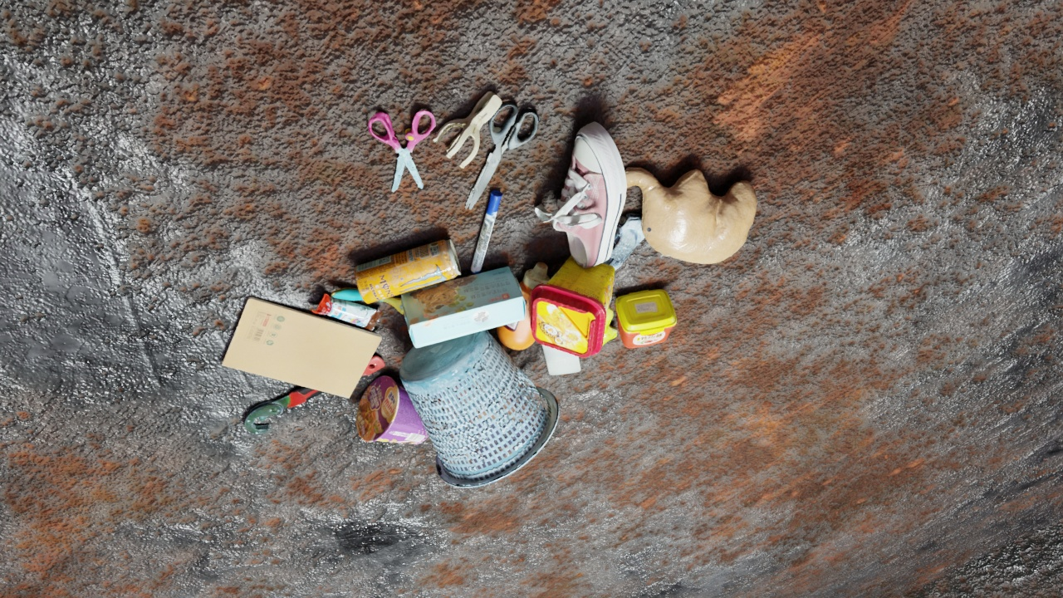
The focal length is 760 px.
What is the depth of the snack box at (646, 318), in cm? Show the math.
Opposite edges: (617, 318), (677, 318)
True span across the line of sight ≈ 9.9 cm
Apparent span = 677 − 617 = 60 px
Distance = focal length × true span / apparent span = 760 × 9.9 / 60 = 125.4 cm
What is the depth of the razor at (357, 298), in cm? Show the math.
Opposite edges: (332, 292), (403, 309)
True span across the line of sight ≈ 11.0 cm
Apparent span = √((403 − 332)² + (309 − 292)²) = 73 px
Distance = focal length × true span / apparent span = 760 × 11.0 / 73 = 114.5 cm
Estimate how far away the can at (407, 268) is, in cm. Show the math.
Opposite edges: (357, 286), (456, 256)
True span across the line of sight ≈ 15.1 cm
Apparent span = √((456 − 357)² + (286 − 256)²) = 103 px
Distance = focal length × true span / apparent span = 760 × 15.1 / 103 = 111.4 cm
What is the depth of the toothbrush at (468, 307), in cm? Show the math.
Opposite edges: (468, 275), (468, 334)
True span across the line of sight ≈ 9.2 cm
Apparent span = 334 − 275 = 59 px
Distance = focal length × true span / apparent span = 760 × 9.2 / 59 = 118.5 cm
